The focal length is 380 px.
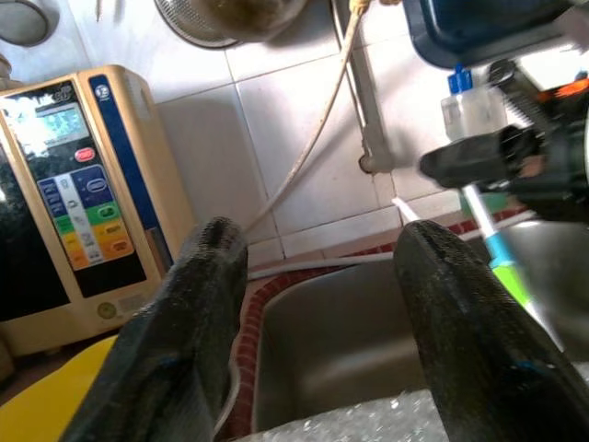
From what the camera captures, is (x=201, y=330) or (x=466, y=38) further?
(x=466, y=38)

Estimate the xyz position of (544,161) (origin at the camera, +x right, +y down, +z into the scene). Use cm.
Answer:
(13.4, -3.1, 19.8)

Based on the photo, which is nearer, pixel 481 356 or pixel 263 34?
pixel 481 356

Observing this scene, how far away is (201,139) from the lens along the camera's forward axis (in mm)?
554

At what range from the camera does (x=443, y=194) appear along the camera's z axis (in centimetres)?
58.3

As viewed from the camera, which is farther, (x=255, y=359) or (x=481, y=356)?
(x=255, y=359)

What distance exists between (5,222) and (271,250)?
33.4cm

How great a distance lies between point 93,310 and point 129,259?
71 mm

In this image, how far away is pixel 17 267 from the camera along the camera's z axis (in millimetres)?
390

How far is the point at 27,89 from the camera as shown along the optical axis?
36.9 cm

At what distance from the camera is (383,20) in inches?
21.40

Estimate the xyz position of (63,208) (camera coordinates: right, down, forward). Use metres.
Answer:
(-0.243, -0.011, 0.384)

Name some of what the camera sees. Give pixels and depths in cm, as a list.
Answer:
- toothbrush (502, 262): 19.2 cm

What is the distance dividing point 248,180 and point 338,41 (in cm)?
23.8

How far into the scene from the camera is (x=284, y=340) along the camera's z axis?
1.485 feet

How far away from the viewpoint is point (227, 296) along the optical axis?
7.9cm

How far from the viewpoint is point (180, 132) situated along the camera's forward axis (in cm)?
55.1

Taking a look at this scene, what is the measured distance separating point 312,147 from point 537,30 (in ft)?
1.111
